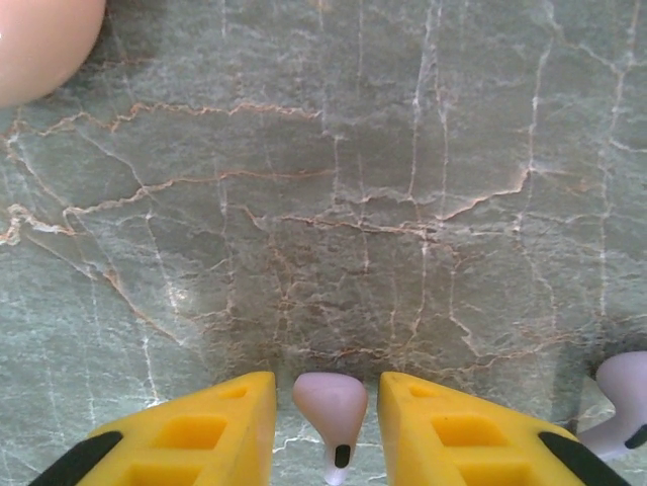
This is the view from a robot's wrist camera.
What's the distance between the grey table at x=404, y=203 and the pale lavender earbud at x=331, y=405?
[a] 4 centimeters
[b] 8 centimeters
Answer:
a
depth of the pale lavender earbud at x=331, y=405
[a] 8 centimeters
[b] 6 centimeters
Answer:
a
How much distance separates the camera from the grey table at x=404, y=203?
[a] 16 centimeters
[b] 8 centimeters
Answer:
b
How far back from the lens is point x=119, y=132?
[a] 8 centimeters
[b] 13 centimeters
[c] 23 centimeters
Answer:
a
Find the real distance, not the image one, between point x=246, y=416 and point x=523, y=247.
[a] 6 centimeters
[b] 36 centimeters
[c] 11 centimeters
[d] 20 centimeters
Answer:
a
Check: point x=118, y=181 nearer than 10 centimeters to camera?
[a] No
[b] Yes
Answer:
b
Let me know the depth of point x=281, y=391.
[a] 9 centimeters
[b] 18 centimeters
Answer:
a
